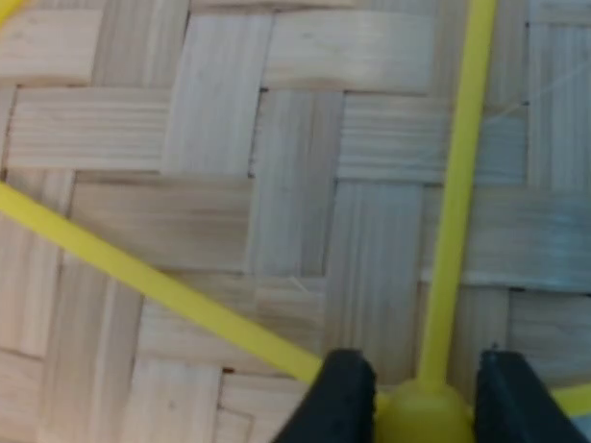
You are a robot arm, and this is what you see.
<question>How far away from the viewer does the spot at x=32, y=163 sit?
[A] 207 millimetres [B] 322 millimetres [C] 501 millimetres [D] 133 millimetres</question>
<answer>[D] 133 millimetres</answer>
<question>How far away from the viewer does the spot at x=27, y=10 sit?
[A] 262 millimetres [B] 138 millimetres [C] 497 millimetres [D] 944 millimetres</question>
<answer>[B] 138 millimetres</answer>
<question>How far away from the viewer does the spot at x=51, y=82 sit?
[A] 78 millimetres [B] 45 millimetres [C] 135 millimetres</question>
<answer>[C] 135 millimetres</answer>
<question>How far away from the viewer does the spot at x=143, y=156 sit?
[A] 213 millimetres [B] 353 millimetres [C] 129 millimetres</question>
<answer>[C] 129 millimetres</answer>
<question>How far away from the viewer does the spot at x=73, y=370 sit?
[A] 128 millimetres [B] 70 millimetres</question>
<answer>[A] 128 millimetres</answer>
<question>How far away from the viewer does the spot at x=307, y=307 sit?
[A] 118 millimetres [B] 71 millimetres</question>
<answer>[A] 118 millimetres</answer>
